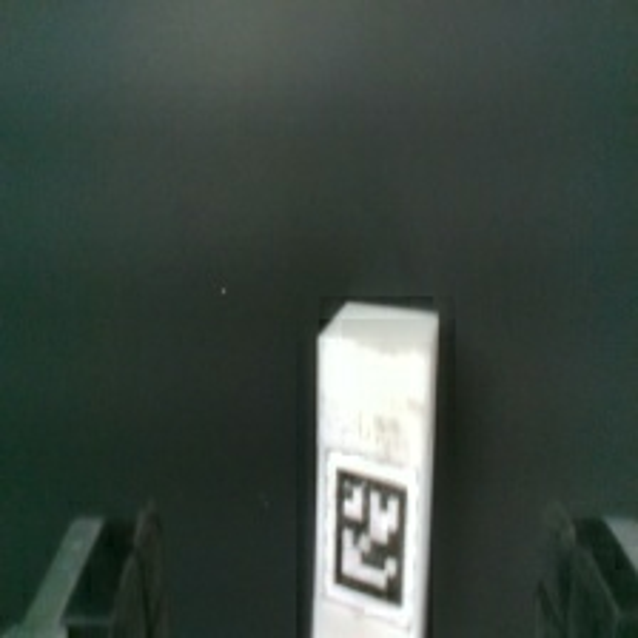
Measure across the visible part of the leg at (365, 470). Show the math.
True size ≈ 3.1 cm
Edges: (317, 469), (431, 472)
Size in the image = √((431 - 317)² + (472 - 469)²) = 114 px
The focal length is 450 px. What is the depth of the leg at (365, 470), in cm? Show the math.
Depth = focal length · true size / size in the image = 450 · 3.1 / 114 = 12.2 cm
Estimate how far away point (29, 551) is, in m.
0.210
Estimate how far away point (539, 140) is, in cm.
12.7
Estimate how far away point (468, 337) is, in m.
0.139
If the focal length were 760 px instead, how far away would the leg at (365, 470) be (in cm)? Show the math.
Depth = focal length · true size / size in the image = 760 · 3.1 / 114 = 20.7 cm
